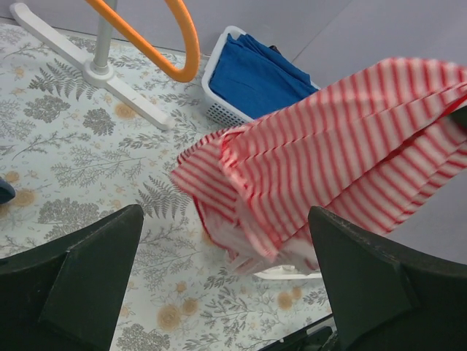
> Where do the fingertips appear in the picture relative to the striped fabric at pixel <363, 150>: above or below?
Below
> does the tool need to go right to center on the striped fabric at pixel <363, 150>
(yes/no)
Yes
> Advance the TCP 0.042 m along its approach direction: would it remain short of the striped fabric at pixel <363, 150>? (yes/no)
Yes
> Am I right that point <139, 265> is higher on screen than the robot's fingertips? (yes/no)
No
